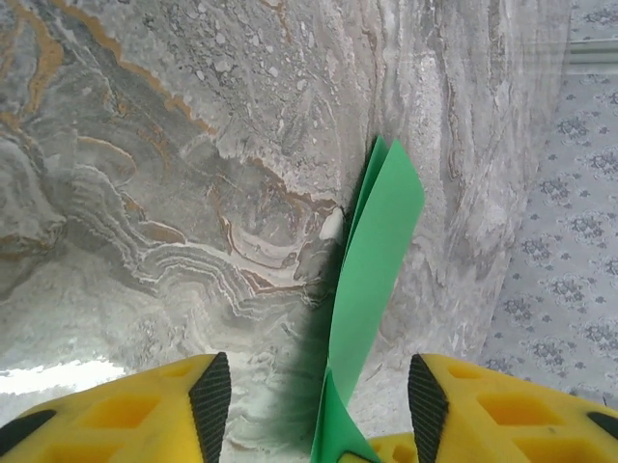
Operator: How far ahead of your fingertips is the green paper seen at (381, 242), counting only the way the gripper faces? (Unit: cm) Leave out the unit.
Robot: 14
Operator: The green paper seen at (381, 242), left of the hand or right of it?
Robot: right
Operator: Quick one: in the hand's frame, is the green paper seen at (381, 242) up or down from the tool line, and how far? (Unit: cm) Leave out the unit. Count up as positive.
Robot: -4
